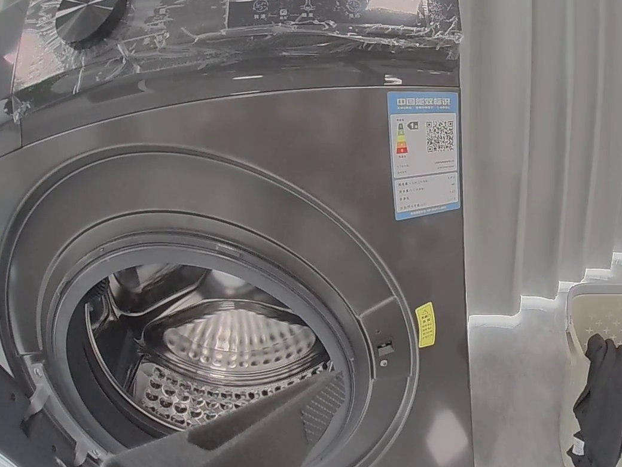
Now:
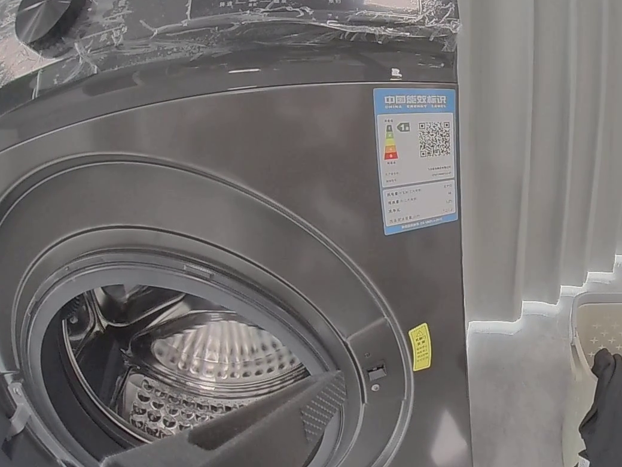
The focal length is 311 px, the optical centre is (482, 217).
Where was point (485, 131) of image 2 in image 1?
[485, 130]
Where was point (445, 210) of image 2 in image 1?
[449, 199]
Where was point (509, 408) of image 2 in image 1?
[508, 398]
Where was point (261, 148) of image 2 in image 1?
[289, 142]
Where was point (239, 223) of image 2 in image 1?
[268, 208]
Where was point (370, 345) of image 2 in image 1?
[380, 322]
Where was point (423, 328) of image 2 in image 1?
[428, 306]
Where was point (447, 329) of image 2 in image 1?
[450, 309]
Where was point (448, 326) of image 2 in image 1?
[451, 306]
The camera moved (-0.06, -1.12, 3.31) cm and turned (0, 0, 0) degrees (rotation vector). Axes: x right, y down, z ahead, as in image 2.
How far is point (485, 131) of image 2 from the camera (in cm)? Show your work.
In image 1: (485, 130)
Lens distortion: small
Corrected for the turn = (485, 130) rotated by (0, 0, 0) degrees = (485, 130)
Disparity in y = 130 - 131 = -1 px, too small to triangulate
Depth by eye ~ 84.1 cm
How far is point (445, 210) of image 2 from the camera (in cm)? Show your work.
In image 1: (449, 199)
Lens distortion: small
Corrected for the turn = (449, 199) rotated by (0, 0, 0) degrees = (449, 199)
Disparity in y = 199 - 210 = -11 px
Pixels from centre = 199 - 217 = -18 px
Depth = (focal length * move down - pixels from centre * move ahead) / disparity = (311 * (-1.12) - (-18) * 3.31) / (-11) = (-348.32 - (-59.58)) / (-11) = -288.74 / (-11) = 26.2 cm
